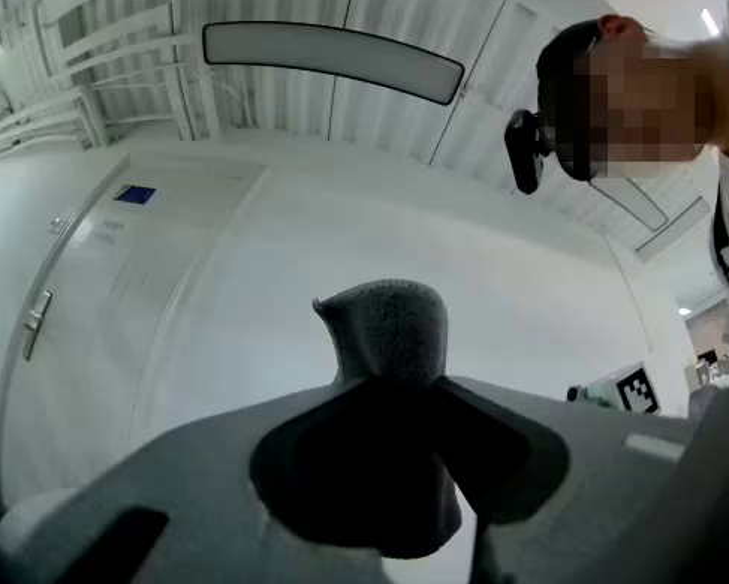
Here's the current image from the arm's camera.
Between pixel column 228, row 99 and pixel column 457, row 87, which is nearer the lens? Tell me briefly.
Going with pixel column 457, row 87.
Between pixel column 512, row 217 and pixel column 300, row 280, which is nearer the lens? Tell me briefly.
Going with pixel column 300, row 280.
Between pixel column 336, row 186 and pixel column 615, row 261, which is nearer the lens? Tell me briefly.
Going with pixel column 336, row 186.
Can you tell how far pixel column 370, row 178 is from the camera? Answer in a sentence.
It's 119.0 cm away.
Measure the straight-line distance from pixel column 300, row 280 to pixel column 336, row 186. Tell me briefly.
About 57.6 cm apart.
